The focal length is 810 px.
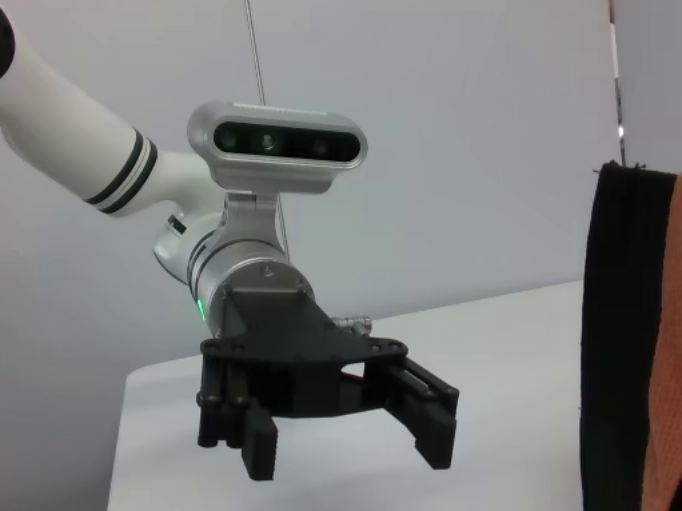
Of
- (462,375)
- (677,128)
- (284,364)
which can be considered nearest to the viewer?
(284,364)

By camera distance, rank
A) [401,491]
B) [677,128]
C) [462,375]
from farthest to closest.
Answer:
[677,128] > [462,375] > [401,491]

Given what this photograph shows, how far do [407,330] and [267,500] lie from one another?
36.6 centimetres

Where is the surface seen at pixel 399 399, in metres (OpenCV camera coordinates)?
(0.028, 0.068, 0.381)

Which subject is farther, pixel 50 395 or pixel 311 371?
pixel 50 395

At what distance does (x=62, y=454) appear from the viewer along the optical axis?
912mm

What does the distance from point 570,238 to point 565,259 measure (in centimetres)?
2.6

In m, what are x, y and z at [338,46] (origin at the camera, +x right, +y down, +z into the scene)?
(-0.003, -0.227, 0.872)

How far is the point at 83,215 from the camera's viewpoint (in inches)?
34.10

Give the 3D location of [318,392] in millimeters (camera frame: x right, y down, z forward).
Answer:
(-10, 61, 358)

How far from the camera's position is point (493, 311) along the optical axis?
0.88 m

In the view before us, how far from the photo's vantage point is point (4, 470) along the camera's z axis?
2.964 ft

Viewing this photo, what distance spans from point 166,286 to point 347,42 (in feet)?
1.10

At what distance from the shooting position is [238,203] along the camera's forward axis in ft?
1.59

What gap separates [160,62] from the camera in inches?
33.01

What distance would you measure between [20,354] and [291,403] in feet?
2.04

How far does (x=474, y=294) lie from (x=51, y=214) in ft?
1.59

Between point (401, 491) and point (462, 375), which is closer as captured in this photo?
point (401, 491)

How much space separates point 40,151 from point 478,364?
1.344 feet

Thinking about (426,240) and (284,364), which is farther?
(426,240)

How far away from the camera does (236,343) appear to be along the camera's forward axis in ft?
1.21

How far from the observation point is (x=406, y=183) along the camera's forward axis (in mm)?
917

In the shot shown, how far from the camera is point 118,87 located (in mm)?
835
